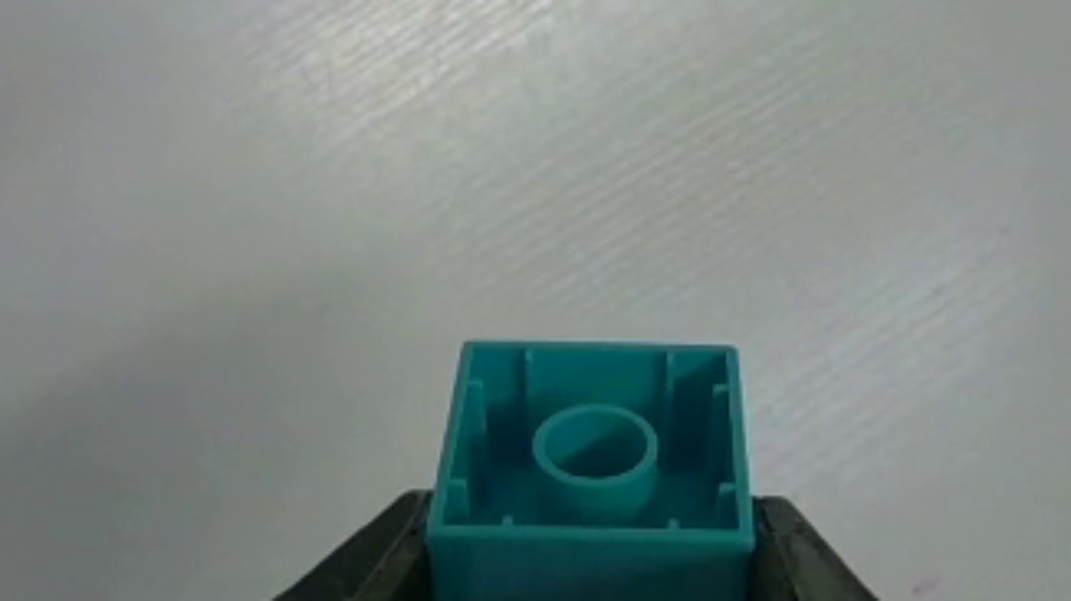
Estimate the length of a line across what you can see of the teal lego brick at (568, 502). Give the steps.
Physical size ≈ 3.2 cm
Edge pixels: (435, 500), (751, 507)
Size in the image = √((751 − 435)² + (507 − 500)²) = 316 px
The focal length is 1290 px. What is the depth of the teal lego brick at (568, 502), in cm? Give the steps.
Depth = focal length × physical size / size in the image = 1290 × 3.2 / 316 = 13.1 cm
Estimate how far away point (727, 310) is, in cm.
30.6
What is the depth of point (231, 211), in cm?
26.4
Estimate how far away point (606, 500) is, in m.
0.13
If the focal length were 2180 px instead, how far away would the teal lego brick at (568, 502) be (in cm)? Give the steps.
Depth = focal length × physical size / size in the image = 2180 × 3.2 / 316 = 22.1 cm
